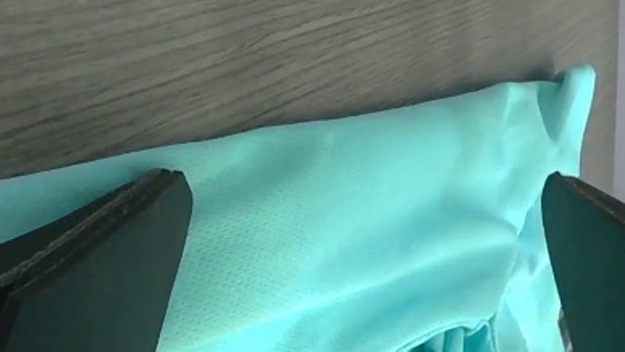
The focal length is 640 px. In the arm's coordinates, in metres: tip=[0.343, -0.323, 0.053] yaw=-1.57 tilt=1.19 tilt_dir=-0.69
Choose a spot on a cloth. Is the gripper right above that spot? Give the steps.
Cloth: at (360, 333)
Spot straight below the gripper: (250, 173)
Gap right in the picture ≈ 0.052 m
Gap up in the picture ≈ -0.063 m
Picture right, in the arm's axes = (cos(yaw), sin(yaw)) = (cos(-1.57), sin(-1.57)) = (0.001, -1.000)
Picture up, in the arm's axes = (-sin(yaw), cos(yaw)) = (1.000, 0.001)
Move = gap right × picture right + gap up × picture up = 0.052 × (0.001, -1.000) + (-0.063) × (1.000, 0.001) = (-0.063, -0.052) m
Target = tip + move = (0.343, -0.323) + (-0.063, -0.052) = (0.280, -0.375) m
Length of the move = √((-0.063)² + (-0.052)²) = 0.082 m
Lined up (within 0.02 m)? 0.082 ≥ 0.02, so no
